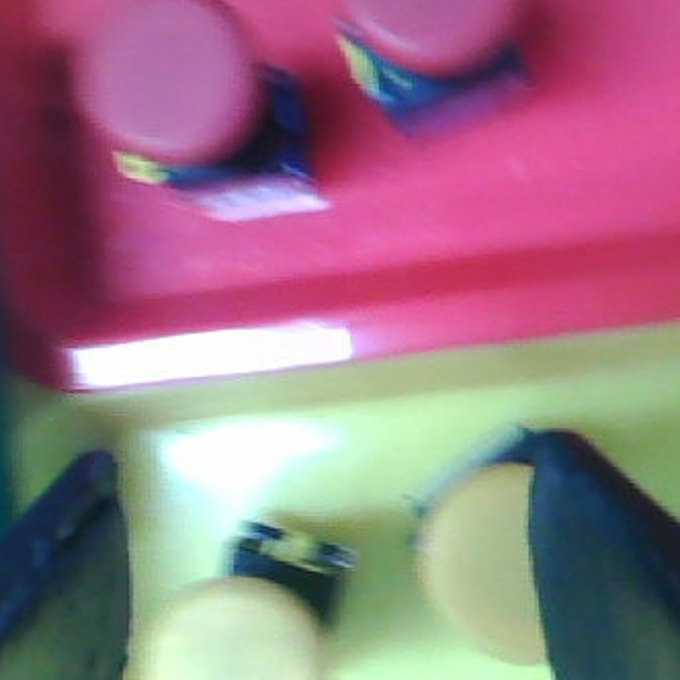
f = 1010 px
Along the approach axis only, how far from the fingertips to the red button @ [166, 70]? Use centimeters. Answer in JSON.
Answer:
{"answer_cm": 11.5}
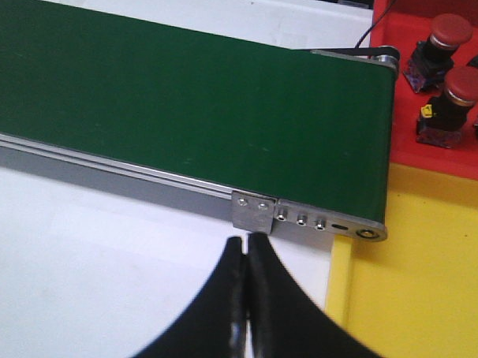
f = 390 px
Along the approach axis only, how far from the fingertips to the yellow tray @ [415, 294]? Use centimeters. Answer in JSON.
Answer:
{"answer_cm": 15.9}
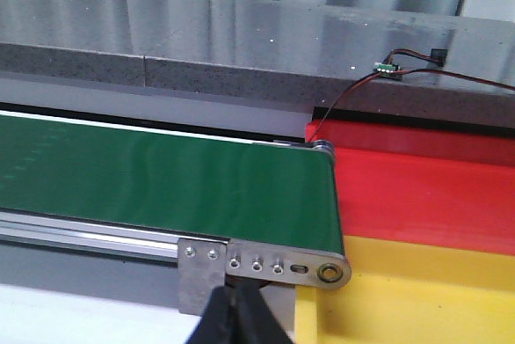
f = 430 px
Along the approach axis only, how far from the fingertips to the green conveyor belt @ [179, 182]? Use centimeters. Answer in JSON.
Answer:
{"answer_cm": 23.0}
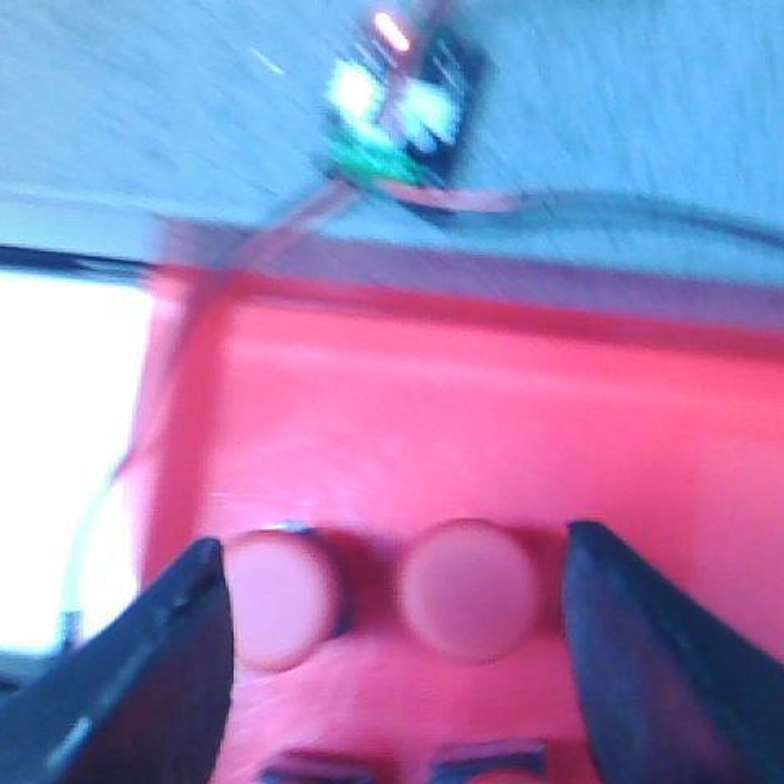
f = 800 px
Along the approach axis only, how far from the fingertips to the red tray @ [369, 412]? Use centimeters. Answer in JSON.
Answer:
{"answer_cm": 18.1}
